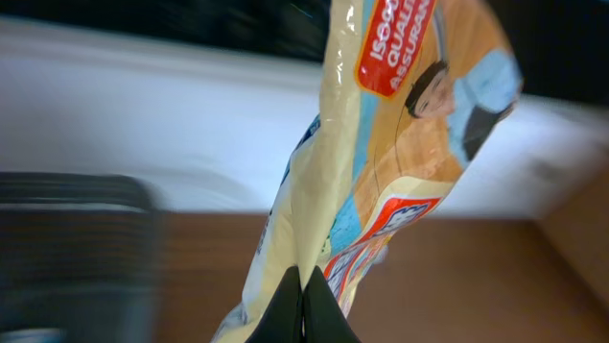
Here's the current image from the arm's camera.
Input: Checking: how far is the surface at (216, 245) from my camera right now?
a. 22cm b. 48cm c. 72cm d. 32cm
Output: c
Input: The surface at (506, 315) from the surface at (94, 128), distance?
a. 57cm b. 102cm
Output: b
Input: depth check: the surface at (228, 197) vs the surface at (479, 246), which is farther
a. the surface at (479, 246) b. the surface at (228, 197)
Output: a
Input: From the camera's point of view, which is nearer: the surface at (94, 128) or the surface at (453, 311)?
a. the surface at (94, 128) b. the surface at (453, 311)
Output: a
